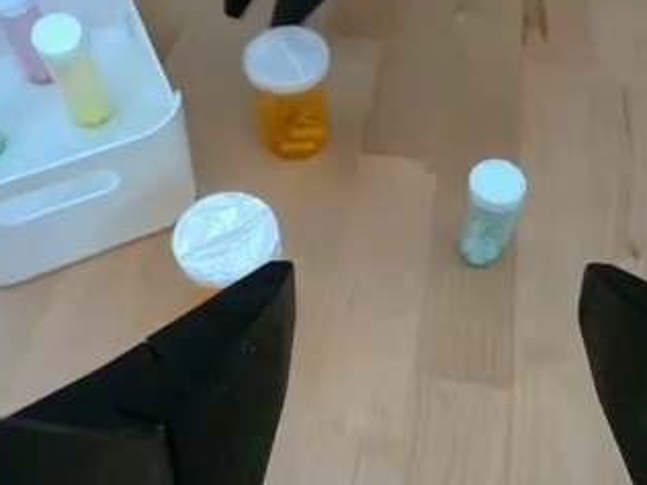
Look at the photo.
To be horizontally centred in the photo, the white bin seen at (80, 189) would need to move right.
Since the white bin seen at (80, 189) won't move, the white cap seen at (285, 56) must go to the left in the image to meet it.
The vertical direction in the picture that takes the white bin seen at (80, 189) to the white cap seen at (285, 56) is up.
